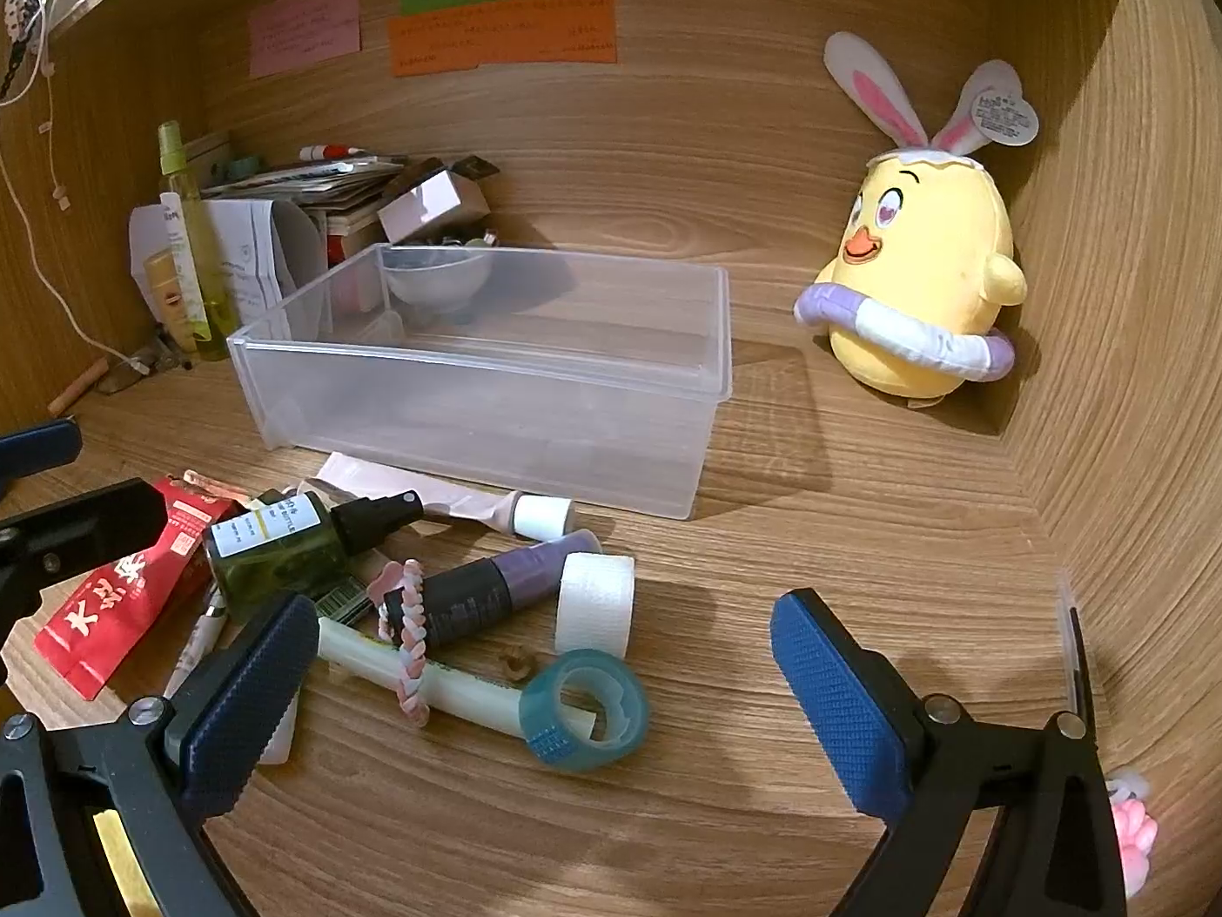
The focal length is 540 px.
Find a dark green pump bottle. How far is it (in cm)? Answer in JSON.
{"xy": [292, 546], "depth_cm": 18.1}
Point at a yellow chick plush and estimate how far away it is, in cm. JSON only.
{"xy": [919, 285], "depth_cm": 25.1}
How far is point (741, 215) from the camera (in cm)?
40.2
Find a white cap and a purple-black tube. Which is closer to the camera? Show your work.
White cap: at (597, 603), depth ≈ 17.4 cm
Purple-black tube: at (493, 589), depth ≈ 19.4 cm
Depths: 17.4 < 19.4
Answer: white cap
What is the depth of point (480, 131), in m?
0.418
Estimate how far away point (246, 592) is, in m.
0.171
